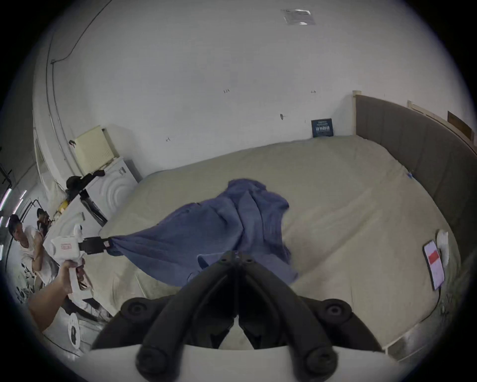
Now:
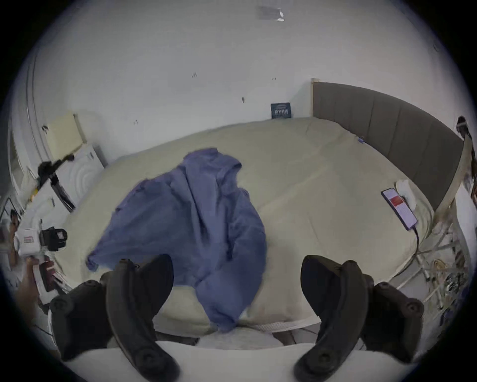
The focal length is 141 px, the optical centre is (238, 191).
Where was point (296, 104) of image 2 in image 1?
[338, 120]
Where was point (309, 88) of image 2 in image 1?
[351, 102]
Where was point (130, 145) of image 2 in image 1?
[164, 161]
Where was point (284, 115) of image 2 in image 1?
[326, 132]
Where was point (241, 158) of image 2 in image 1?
[285, 201]
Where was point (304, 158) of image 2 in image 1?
[353, 205]
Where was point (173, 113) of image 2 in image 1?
[206, 131]
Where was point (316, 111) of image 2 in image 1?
[360, 130]
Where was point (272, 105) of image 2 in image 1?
[312, 122]
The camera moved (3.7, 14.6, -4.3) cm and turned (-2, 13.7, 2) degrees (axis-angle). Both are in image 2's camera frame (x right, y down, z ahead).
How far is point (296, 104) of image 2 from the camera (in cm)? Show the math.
In image 1: (338, 120)
Lens distortion: too large to triangulate
Depth ≈ 100.1 cm
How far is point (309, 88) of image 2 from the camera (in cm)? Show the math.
In image 1: (351, 102)
Lens distortion: too large to triangulate
Depth ≈ 88.4 cm
